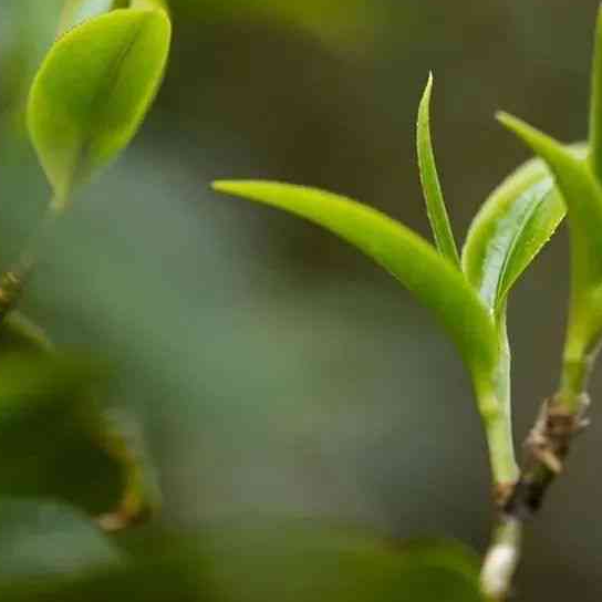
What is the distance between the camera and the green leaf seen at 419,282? About 209 millimeters.
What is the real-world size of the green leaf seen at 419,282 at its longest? 40 millimeters, roughly.
